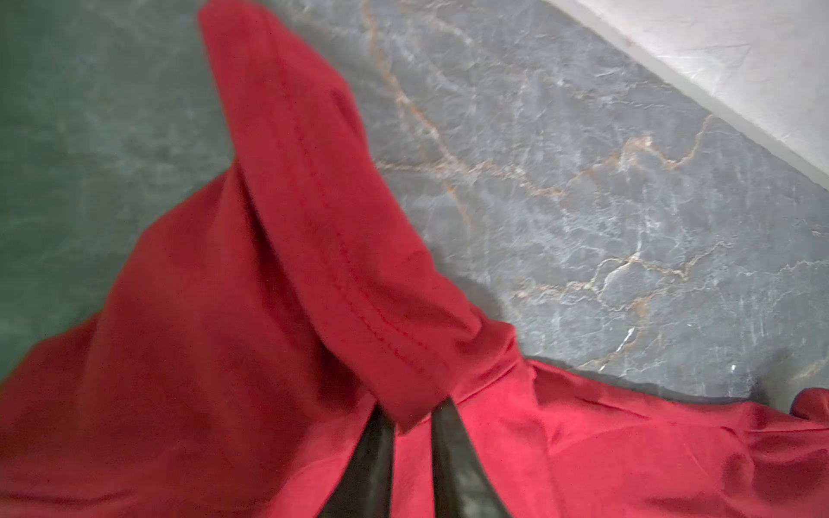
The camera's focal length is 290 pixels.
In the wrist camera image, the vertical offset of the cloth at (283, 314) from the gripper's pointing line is 30 mm up.
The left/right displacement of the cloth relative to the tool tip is 40 mm to the left.
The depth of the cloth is 90 mm.
